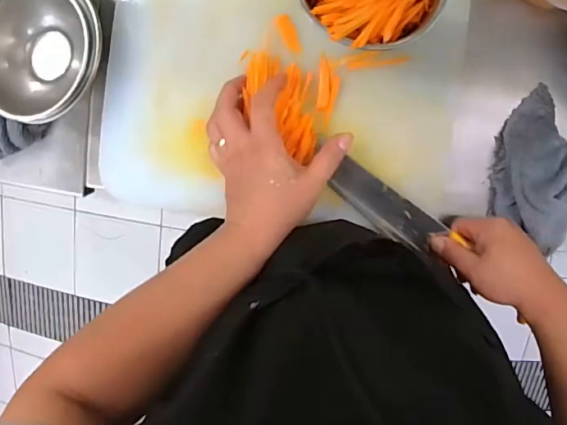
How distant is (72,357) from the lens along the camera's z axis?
1.255 feet

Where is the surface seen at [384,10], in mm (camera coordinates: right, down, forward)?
(91, -177, 416)

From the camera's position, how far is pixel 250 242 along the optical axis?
1.582 ft

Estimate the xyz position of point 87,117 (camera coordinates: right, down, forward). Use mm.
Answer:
(-247, -117, 596)

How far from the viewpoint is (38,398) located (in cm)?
34.7

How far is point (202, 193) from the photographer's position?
22.69 inches

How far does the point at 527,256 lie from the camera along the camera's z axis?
0.472 meters

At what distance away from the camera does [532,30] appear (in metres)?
0.509

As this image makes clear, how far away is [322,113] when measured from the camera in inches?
20.54

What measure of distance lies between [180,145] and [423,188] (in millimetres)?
275

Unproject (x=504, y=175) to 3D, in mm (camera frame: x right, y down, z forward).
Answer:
(247, -38, 528)

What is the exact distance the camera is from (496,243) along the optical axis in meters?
0.482

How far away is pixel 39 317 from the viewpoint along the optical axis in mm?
1653
